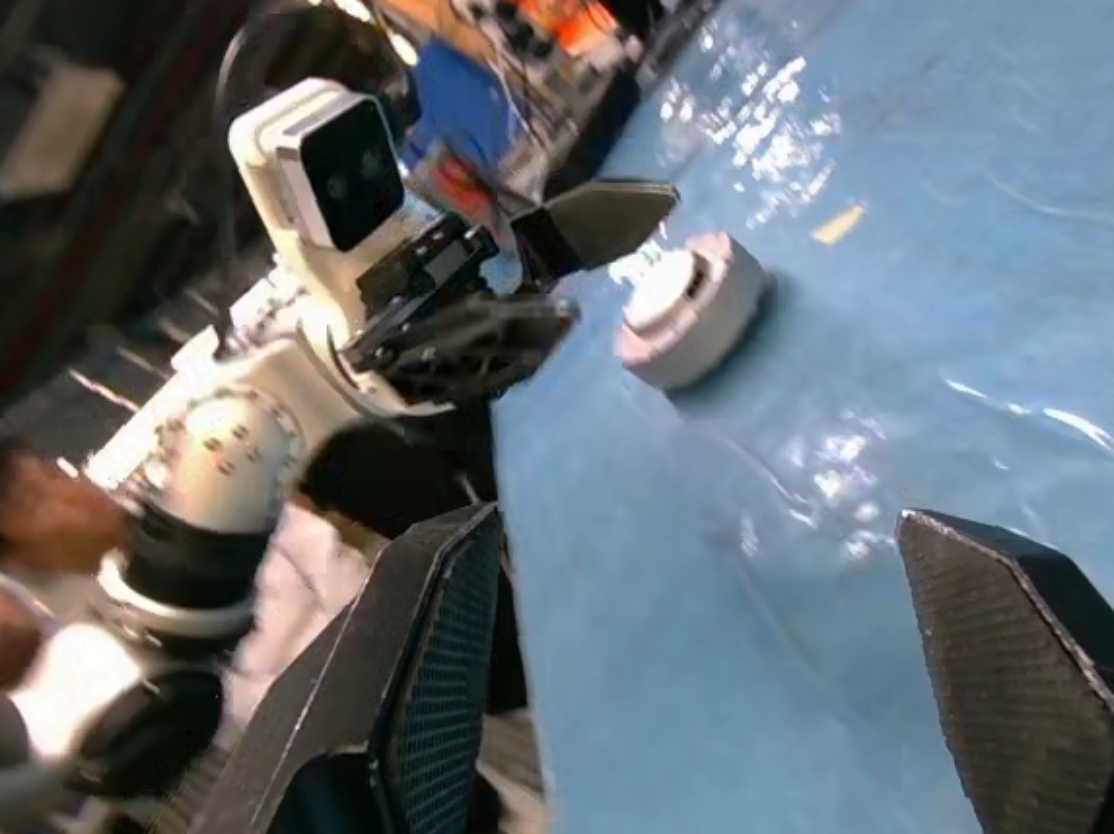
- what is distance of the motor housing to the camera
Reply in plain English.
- Looks like 39.7 centimetres.
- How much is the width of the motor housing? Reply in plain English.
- About 8.6 centimetres, judging by the image.
